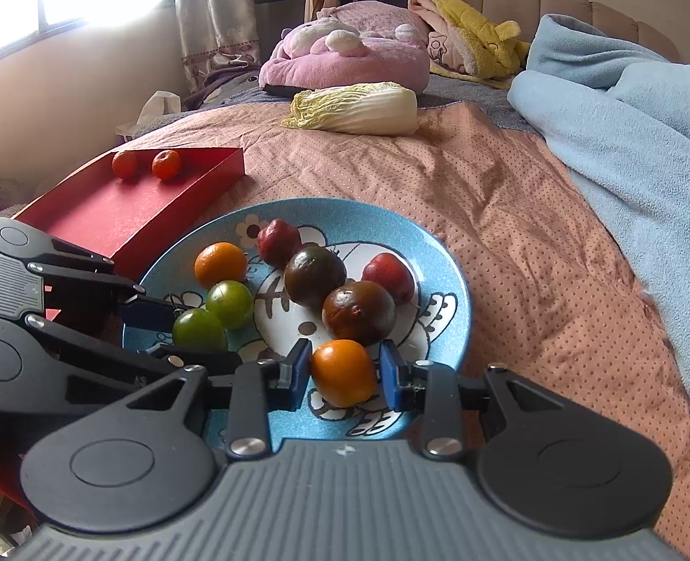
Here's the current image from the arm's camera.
| nearer item, point 274,86 vs point 257,213 | point 257,213 |
| viewer distance to point 288,245 | 22.3 cm |
| lens-to-point 435,232 distance | 24.4 cm |
| point 257,213 to point 413,2 straight line | 134.1 cm |
| larger camera distance point 413,2 or point 332,349 | point 413,2 |
| point 127,80 distance to camera | 104.7 cm |
